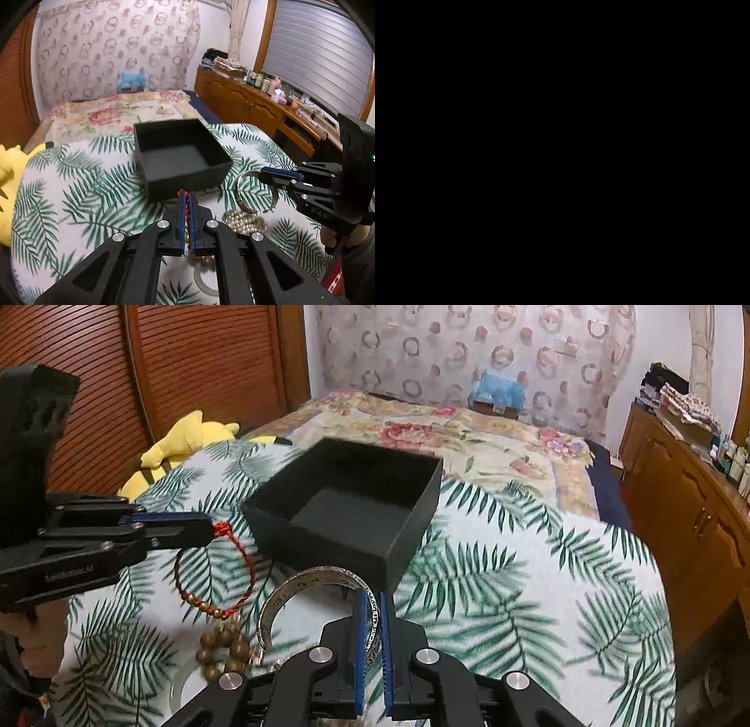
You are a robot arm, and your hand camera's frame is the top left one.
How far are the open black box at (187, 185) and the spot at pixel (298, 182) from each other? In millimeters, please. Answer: Straight line: 149 millimeters.
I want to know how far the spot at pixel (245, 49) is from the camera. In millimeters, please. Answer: 1486 millimeters from the camera.
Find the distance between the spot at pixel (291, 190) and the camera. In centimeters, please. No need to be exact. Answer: Estimated at 13 centimeters.
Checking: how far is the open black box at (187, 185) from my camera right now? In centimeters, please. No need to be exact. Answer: Its depth is about 20 centimeters.
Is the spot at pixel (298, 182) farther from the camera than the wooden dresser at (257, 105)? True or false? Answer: false
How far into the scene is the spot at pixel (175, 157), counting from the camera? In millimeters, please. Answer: Its depth is about 273 millimeters.
